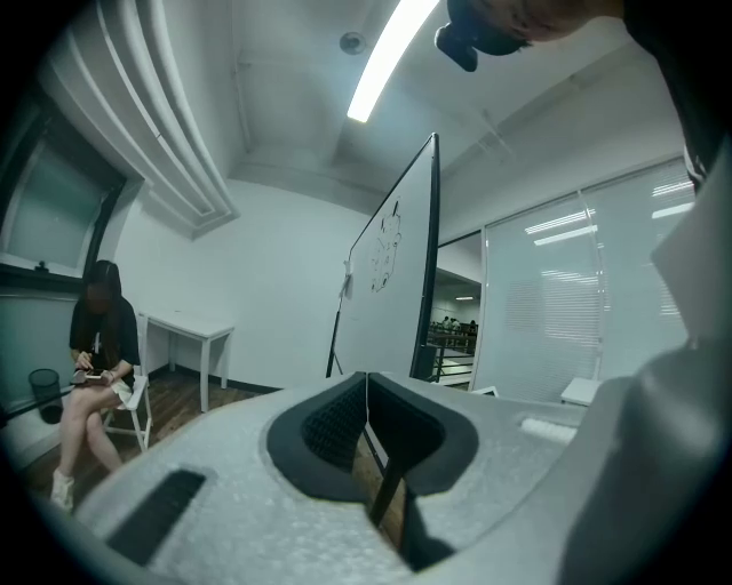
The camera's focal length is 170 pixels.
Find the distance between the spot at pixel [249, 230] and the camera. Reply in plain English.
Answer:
About 1.81m from the camera.
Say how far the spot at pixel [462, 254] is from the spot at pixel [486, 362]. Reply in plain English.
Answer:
My estimate is 2.13m.
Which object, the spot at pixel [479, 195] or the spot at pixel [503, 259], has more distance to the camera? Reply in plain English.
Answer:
It's the spot at pixel [479, 195].
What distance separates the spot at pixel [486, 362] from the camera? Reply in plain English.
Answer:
I'd estimate 1.48m.
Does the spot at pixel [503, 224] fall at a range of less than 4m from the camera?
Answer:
Yes.
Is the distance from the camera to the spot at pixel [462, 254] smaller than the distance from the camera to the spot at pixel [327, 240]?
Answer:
No.
